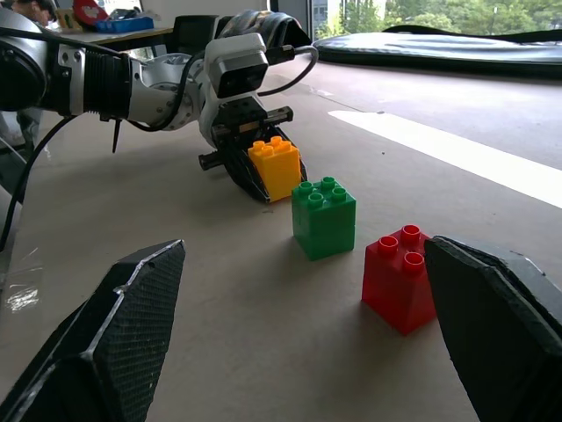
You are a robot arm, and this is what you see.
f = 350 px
[request] Of the two, the point at [372, 131] and the point at [262, 58], which is closest to the camera?
1. the point at [262, 58]
2. the point at [372, 131]
[reply] 1.
[request] Measure the point at [283, 338] to the point at [372, 131], straight line.
1. 21.6 inches
2. 5.5 inches
3. 10.9 inches
[reply] 3.
[request] The point at [385, 237] or the point at [148, 215]: which one is nearer the camera?
1. the point at [385, 237]
2. the point at [148, 215]
[reply] 1.
[request] How far does the point at [148, 215] sit from the point at [385, 237]?
1. 46.5 inches
2. 7.5 inches
3. 13.8 inches
4. 25.4 inches
[reply] 2.
